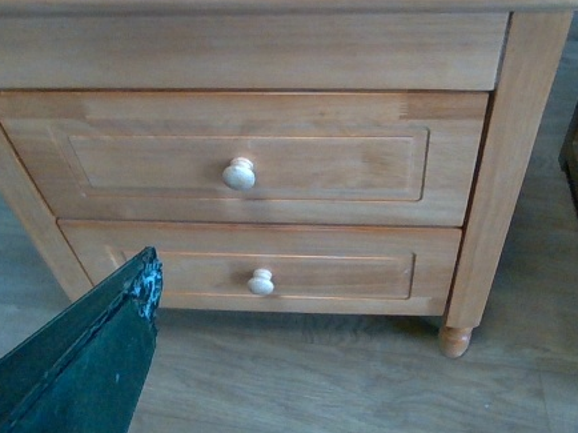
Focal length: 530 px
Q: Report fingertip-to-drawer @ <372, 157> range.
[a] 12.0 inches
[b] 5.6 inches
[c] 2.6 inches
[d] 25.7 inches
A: [a] 12.0 inches
